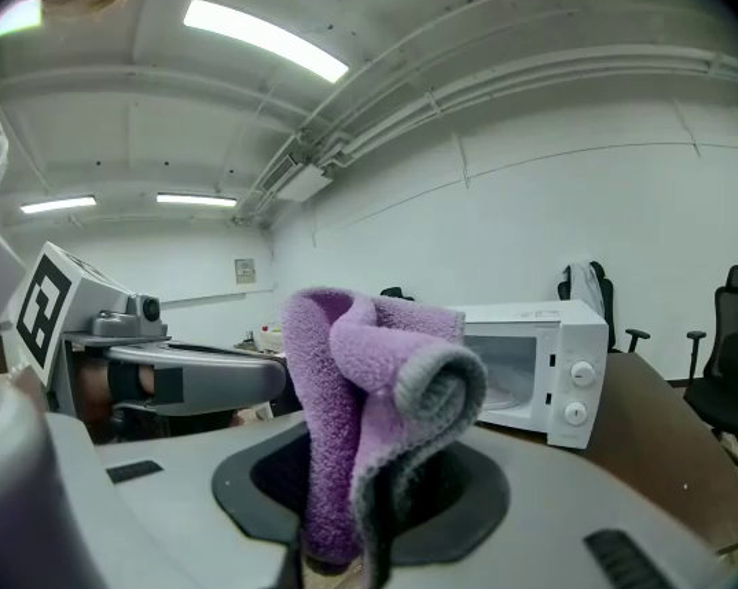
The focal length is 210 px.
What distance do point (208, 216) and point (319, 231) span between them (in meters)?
2.469

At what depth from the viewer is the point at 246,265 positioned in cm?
430.3

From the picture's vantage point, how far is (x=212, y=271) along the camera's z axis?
12.208ft

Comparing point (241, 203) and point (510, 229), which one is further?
point (241, 203)

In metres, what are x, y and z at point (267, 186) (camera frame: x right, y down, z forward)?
(-1.603, -1.747, 2.934)

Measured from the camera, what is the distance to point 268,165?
2456 millimetres

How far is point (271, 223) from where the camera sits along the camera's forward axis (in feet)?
15.495

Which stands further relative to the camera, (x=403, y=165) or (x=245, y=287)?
(x=245, y=287)

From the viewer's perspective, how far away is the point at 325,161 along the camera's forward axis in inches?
99.15

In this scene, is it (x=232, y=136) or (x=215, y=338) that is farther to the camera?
(x=215, y=338)

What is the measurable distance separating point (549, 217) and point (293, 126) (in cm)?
306.4

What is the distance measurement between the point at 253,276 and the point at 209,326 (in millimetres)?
1460

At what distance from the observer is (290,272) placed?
13.810 feet

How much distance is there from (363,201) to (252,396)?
121.28 inches

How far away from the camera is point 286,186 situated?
2940 millimetres

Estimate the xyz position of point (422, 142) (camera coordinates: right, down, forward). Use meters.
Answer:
(0.649, -1.869, 2.207)

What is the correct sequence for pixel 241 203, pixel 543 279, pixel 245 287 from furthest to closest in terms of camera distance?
pixel 245 287
pixel 241 203
pixel 543 279

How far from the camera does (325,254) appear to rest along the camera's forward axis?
3.443 m

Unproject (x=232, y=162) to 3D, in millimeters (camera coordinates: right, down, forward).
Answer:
(-2133, -2125, 2664)

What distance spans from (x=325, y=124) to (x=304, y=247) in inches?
84.41

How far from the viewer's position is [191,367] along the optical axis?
82 millimetres

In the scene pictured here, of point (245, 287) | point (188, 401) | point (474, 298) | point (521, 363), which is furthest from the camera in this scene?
point (245, 287)

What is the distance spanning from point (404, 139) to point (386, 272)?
1.775 metres
